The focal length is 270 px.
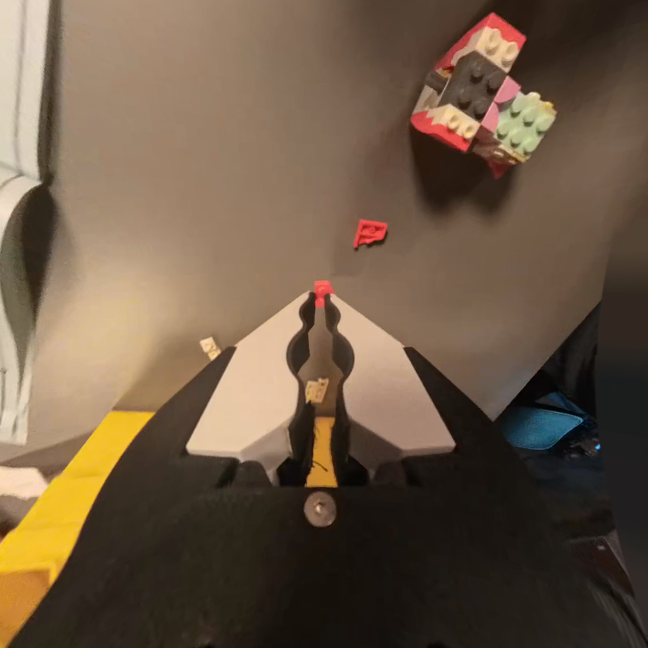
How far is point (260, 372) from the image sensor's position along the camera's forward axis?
8.5cm

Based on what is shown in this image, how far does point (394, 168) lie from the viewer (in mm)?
143

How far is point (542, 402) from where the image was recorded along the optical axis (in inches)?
17.45

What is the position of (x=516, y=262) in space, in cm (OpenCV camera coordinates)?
(13.3, -4.2, 18.8)

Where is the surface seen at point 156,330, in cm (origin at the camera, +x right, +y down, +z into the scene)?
(-10.4, 0.4, 16.9)

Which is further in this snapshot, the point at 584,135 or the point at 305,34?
the point at 584,135

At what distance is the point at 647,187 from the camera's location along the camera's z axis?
17.3cm

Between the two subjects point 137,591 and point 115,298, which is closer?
point 137,591

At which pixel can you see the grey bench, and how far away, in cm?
[210, 175], 13.1 cm

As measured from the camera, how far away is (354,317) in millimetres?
112

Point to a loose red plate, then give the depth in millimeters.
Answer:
[370,232], 156 millimeters

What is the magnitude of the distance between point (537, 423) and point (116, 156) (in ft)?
1.984

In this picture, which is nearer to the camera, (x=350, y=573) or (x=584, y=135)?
(x=350, y=573)

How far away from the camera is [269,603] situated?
0.131 feet

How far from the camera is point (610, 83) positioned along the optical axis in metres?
0.139

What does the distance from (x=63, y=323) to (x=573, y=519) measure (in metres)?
2.705

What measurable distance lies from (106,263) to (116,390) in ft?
0.305

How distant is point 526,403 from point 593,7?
45.4cm

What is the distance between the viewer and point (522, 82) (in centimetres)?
13.2
